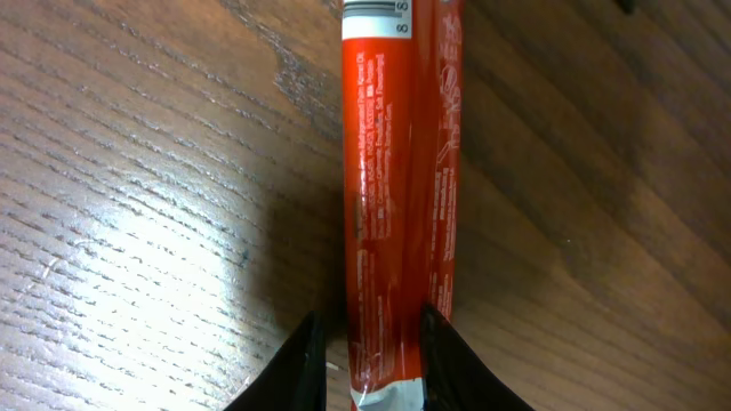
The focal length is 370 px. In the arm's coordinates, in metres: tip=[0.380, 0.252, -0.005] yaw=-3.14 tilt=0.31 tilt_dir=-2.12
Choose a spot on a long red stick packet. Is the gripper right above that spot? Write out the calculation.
Long red stick packet: pixel (402, 34)
Going straight down, the gripper lands at: (361, 339)
Error right in the image ~ 0.007 m
Error up in the image ~ 0.072 m
Image right, in the arm's axes = (cos(yaw), sin(yaw)) = (cos(-3.14), sin(-3.14)) = (-1.000, -0.002)
Image up, in the arm's axes = (-sin(yaw), cos(yaw)) = (0.002, -1.000)
Move = error right * image right + error up * image up = 0.007 * (-1.000, -0.002) + 0.072 * (0.002, -1.000) = (-0.007, -0.072) m
Goal = tip + move = (0.380, 0.252) + (-0.007, -0.072) = (0.373, 0.180) m
Length of the move = sqrt((-0.007)**2 + (-0.072)**2) = 0.072 m
Lined up (within 0.02 m)? 0.072 >= 0.02, so no
